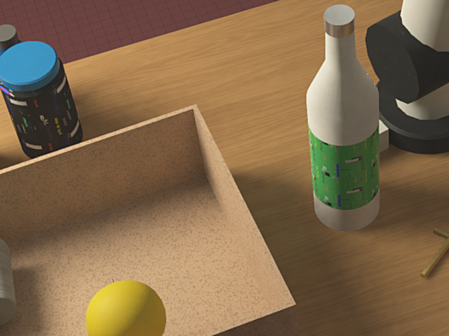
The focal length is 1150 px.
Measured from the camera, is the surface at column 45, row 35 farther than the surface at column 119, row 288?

Yes.

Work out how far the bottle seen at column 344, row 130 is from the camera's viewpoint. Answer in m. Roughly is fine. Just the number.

1.2

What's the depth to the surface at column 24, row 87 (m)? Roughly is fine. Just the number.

1.3

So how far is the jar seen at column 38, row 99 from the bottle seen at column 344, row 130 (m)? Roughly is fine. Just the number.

0.4

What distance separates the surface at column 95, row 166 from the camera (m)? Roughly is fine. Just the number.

1.3

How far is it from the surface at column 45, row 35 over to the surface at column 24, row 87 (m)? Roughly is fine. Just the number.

1.2

